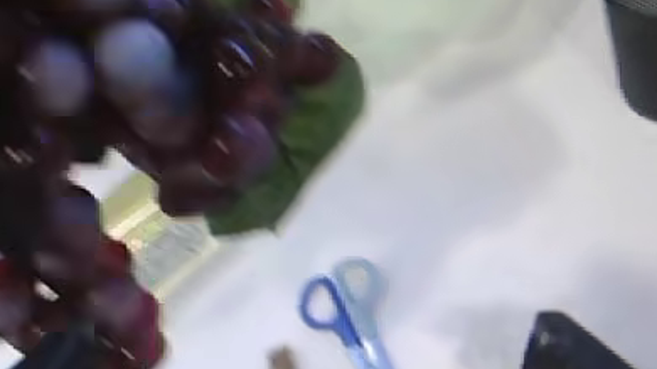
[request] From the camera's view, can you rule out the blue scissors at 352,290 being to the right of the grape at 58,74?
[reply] no
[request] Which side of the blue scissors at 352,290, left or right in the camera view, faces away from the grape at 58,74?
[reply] right
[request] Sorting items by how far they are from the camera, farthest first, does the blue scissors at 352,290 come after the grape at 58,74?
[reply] no
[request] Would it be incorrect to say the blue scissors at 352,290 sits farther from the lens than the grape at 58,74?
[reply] no
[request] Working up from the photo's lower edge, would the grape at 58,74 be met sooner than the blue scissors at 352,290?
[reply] no
